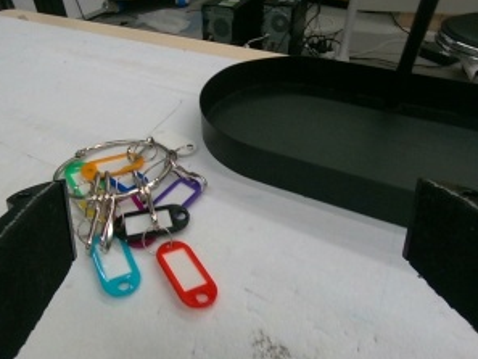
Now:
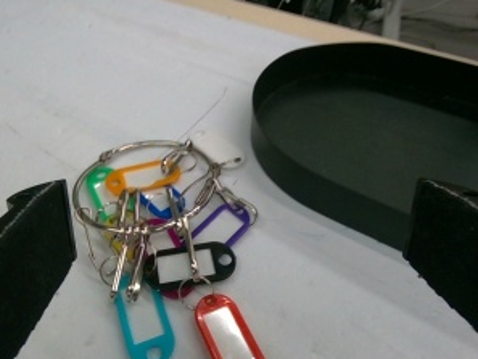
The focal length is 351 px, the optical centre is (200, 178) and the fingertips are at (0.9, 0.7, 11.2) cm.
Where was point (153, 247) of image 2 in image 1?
[121, 210]
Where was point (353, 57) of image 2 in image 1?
[281, 69]
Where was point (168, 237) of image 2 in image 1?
[132, 203]
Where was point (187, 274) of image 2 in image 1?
[150, 228]
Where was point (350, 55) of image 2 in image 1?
[278, 68]
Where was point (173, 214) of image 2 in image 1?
[137, 187]
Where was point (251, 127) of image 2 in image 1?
[202, 126]
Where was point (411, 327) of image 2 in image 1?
[329, 251]
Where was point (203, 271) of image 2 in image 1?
[163, 224]
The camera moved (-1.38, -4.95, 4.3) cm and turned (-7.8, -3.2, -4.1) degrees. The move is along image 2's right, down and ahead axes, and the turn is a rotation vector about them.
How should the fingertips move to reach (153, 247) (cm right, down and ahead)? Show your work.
Same point in image 1: (121, 210)
Lens distortion: small
With the camera's turn undone = (121, 210) rotated by (7.8, 3.2, 4.1) degrees = (141, 157)
Shift in y = 157 - 247 = -90 px
Pixels from centre = 157 - 178 = -21 px
Depth = (focal length · move down - pixels from centre · move ahead) / shift = (351 · (-4.95) - (-21) · 4.3) / (-90) = (-1737.45 - (-90.3)) / (-90) = -1647.15 / (-90) = 18.3 cm
Right of the camera = (x - centre x) · depth / focal length = (153 - 200) · 18.3 / 351 = -2.5 cm
Down from the camera = (y - centre y) · depth / focal length = (247 - 178) · 18.3 / 351 = 3.6 cm
From the fingertips = (right, down, depth) - fingertips = (-2.5, 3.6, 18.3) - (0.9, 0.7, 11.2) = (-3.4, 2.9, 7.1) cm
Between the fingers? no
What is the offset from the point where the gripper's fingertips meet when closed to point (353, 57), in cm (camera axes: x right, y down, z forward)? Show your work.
Same point in image 1: (281, 69)
Lens distortion: small
With the camera's turn undone = (281, 69) rotated by (7.8, 3.2, 4.1) degrees = (317, 19)
Shift in y = 19 - 57 = -38 px
Pixels from centre = 19 - 178 = -159 px
Depth = (focal length · move down - pixels from centre · move ahead) / shift = (351 · (-4.95) - (-159) · 4.3) / (-38) = (-1737.45 - (-683.7)) / (-38) = -1053.75 / (-38) = 27.7 cm
Right of the camera = (x - centre x) · depth / focal length = (353 - 200) · 27.7 / 351 = 12.1 cm
Down from the camera = (y - centre y) · depth / focal length = (57 - 178) · 27.7 / 351 = -9.5 cm
From the fingertips = (right, down, depth) - fingertips = (12.1, -9.5, 27.7) - (0.9, 0.7, 11.2) = (11.2, -10.2, 16.5) cm
Between the fingers? no
